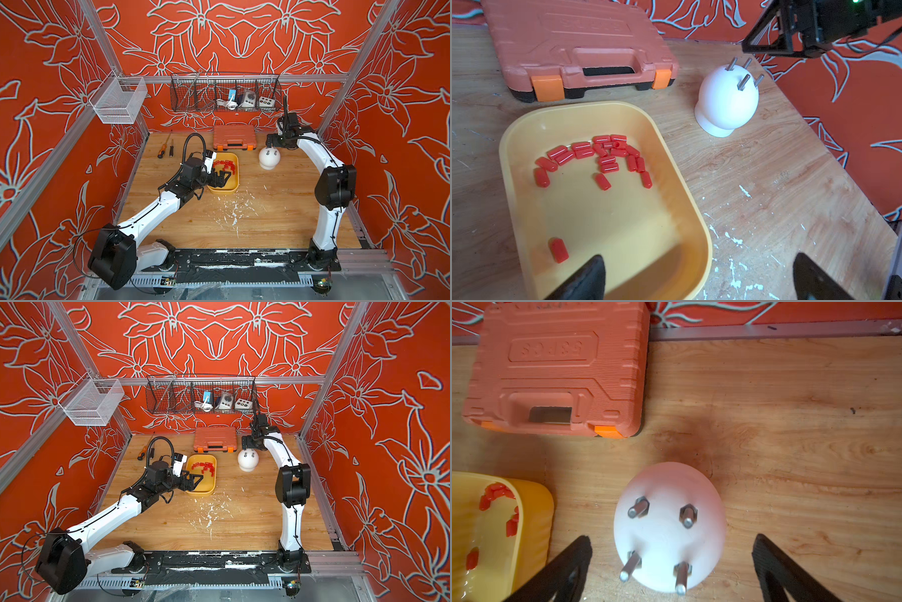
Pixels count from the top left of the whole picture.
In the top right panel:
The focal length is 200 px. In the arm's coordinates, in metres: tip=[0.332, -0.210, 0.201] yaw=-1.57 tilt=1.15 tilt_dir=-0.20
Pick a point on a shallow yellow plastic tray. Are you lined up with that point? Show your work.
Shallow yellow plastic tray: pixel (612, 219)
Where the gripper would land if it went straight down: (636, 289)
Offset right in the picture ≈ -0.044 m
Offset up in the picture ≈ 0.071 m
Picture right, in the arm's axes = (cos(yaw), sin(yaw)) = (cos(-1.57), sin(-1.57)) = (0.001, -1.000)
Picture up, in the arm's axes = (-sin(yaw), cos(yaw)) = (1.000, 0.001)
Move = offset right × picture right + offset up × picture up = -0.044 × (0.001, -1.000) + 0.071 × (1.000, 0.001) = (0.071, 0.044) m
New position = tip + move = (0.332, -0.210) + (0.071, 0.044) = (0.403, -0.166) m
Length of the move = √(0.071² + 0.044²) = 0.084 m
Lined up (within 0.02 m)? 0.084 ≥ 0.02, so no
